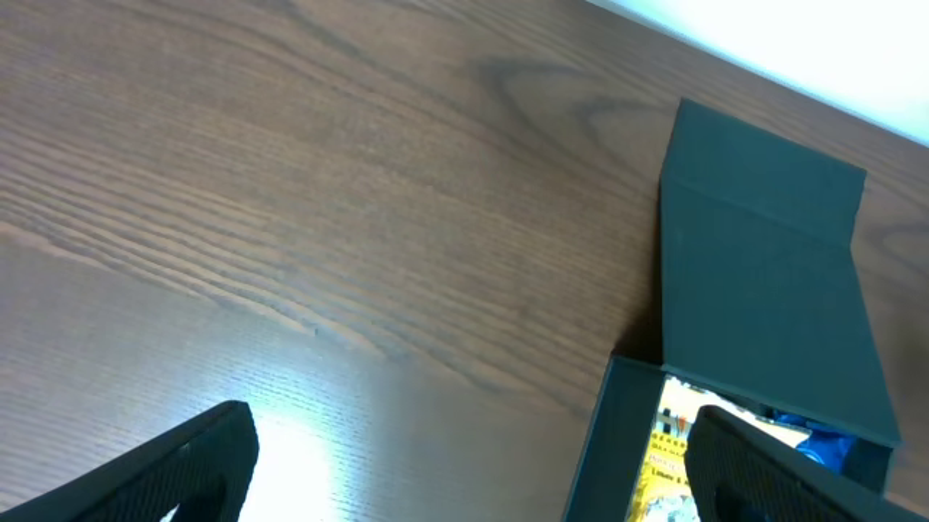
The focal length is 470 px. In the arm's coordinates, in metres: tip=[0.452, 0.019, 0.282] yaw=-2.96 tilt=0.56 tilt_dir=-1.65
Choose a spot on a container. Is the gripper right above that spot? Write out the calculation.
Container: pixel (762, 290)
Where the gripper would land: (407, 333)
Gap right in the image ≈ 0.290 m
Gap up in the image ≈ 0.037 m
Image right, in the arm's axes = (cos(yaw), sin(yaw)) = (cos(-2.96), sin(-2.96)) = (-0.984, -0.181)
Image up, in the arm's axes = (-sin(yaw), cos(yaw)) = (0.181, -0.984)
Move = gap right × image right + gap up × image up = 0.290 × (-0.984, -0.181) + 0.037 × (0.181, -0.984) = (-0.279, -0.089) m
Target = tip + move = (0.452, 0.019) + (-0.279, -0.089) = (0.173, -0.070) m
Length of the move = √((-0.279)² + (-0.089)²) = 0.293 m
Lined up (within 0.02 m)? 0.293 ≥ 0.02, so no
